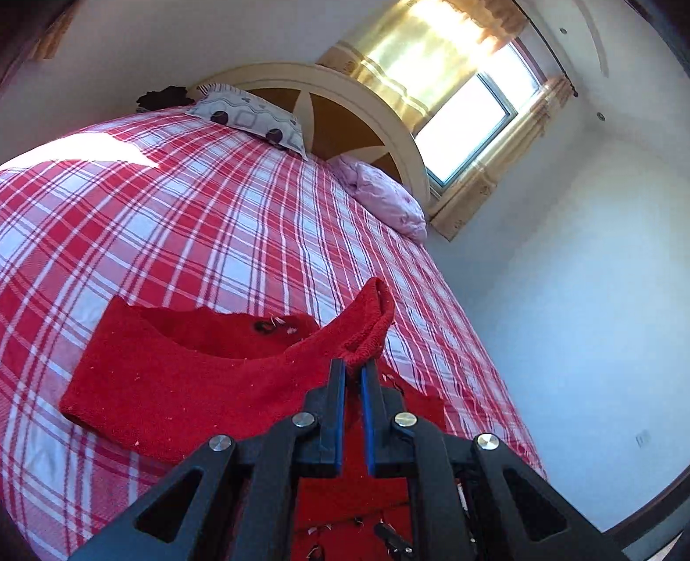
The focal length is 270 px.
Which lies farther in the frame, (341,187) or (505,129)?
(505,129)

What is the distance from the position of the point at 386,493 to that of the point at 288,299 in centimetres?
29.4

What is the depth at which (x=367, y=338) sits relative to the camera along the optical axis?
0.433ft

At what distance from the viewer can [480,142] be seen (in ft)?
5.377

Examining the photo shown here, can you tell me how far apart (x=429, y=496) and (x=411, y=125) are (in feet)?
5.994

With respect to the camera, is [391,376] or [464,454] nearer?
[464,454]

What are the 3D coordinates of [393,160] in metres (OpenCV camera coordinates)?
(0.303, -0.762, 1.573)

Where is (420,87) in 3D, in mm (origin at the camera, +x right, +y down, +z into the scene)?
(458, -1220, 1327)

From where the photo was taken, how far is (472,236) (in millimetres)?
2051

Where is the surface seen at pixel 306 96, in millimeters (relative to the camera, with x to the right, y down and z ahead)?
(-221, -1060, 1279)

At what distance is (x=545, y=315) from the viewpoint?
147.5cm

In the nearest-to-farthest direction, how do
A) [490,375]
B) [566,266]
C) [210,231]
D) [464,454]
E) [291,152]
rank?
1. [464,454]
2. [210,231]
3. [490,375]
4. [291,152]
5. [566,266]

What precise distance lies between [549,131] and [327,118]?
1.772 meters

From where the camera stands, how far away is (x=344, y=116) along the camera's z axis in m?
1.378

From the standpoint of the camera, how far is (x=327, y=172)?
4.282ft

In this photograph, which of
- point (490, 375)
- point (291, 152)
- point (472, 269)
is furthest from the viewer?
point (472, 269)

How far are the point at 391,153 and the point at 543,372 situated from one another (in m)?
1.696

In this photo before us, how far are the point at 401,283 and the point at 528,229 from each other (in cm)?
176.0

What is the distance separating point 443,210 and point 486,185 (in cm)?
39.4

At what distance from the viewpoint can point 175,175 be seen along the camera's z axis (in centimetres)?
44.1

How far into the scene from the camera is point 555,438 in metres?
0.997

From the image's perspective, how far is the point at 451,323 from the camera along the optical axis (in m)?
0.867

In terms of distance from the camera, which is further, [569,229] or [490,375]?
[569,229]
